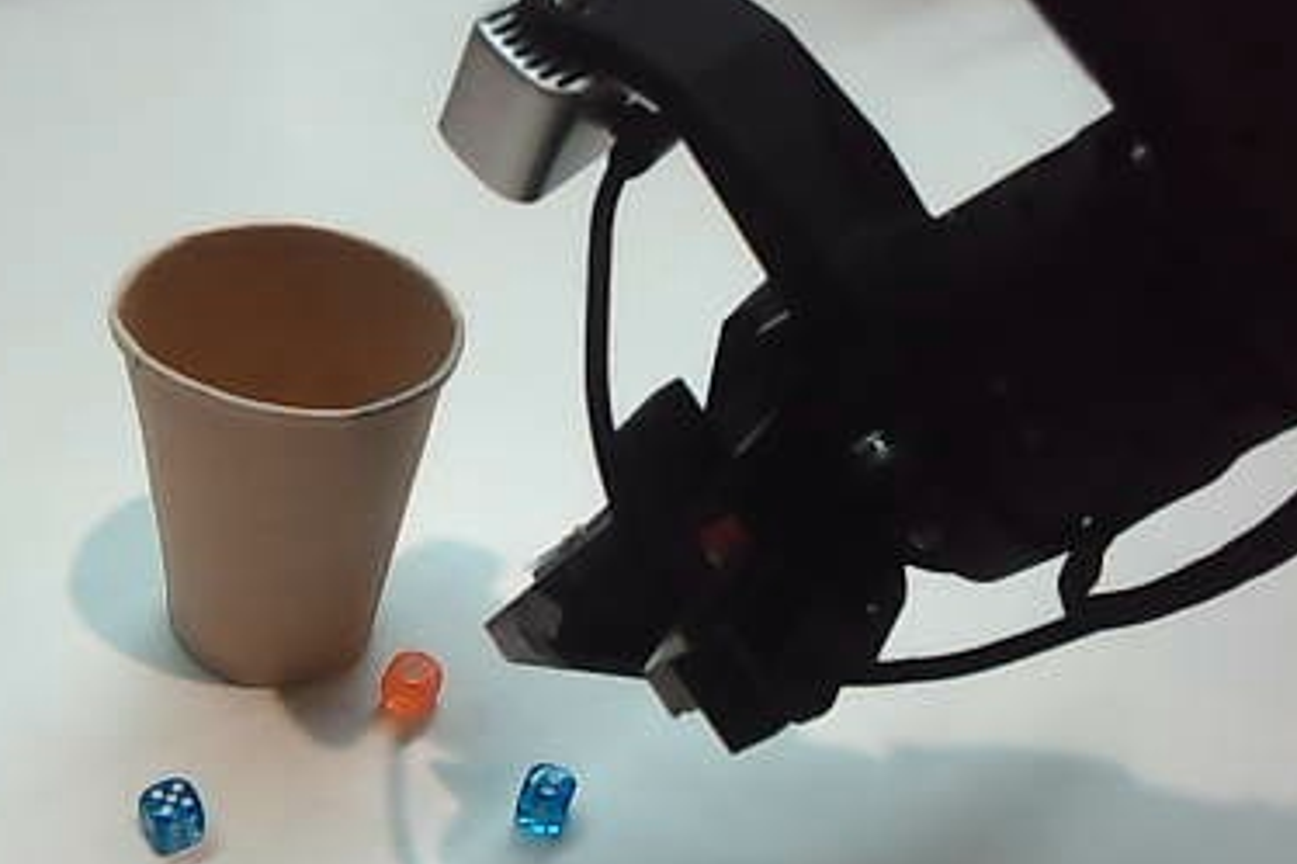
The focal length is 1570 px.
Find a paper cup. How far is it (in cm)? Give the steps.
Location: (293, 352)
Opposite edges: (266, 228), (352, 660)
Size in pixels = √((352 - 266)² + (660 - 228)²) = 440 px
Real size ≈ 10.6 cm
Distance = focal length × real size / size in pixels = 1570 × 10.6 / 440 = 37.8 cm
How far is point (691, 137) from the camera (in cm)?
25.2
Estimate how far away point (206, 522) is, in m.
0.347
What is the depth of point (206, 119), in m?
0.585
